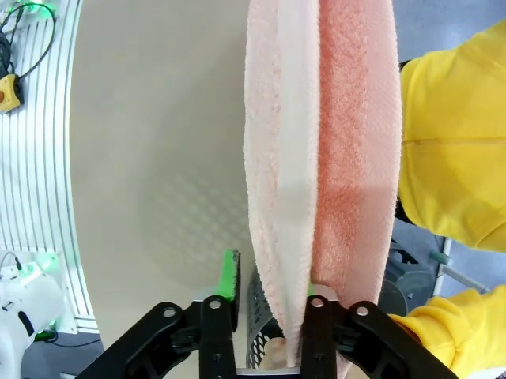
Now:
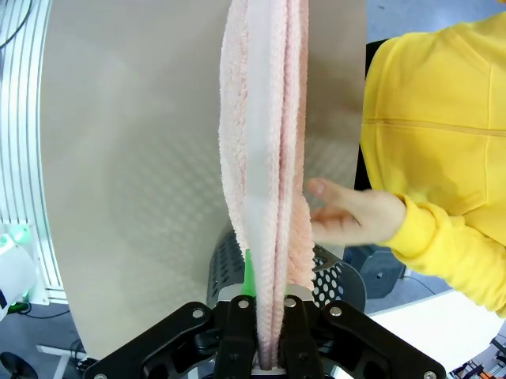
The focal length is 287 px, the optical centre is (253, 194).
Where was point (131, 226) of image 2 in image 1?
[166, 254]
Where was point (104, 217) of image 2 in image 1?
[138, 245]
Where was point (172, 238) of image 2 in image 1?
[208, 265]
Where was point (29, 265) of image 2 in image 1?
[57, 294]
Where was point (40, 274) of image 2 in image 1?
[68, 303]
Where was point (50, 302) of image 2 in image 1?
[78, 331]
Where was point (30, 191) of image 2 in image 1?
[58, 220]
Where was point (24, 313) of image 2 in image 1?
[50, 341]
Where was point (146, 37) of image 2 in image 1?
[175, 65]
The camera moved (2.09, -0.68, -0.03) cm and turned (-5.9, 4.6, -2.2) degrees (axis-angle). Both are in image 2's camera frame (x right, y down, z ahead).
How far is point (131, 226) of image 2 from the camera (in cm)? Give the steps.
Same point in image 1: (166, 254)
Lens distortion: too large to triangulate
Depth: about 47.7 cm
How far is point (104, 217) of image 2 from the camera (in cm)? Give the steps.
Same point in image 1: (138, 245)
Lens distortion: too large to triangulate
Depth: about 46.2 cm
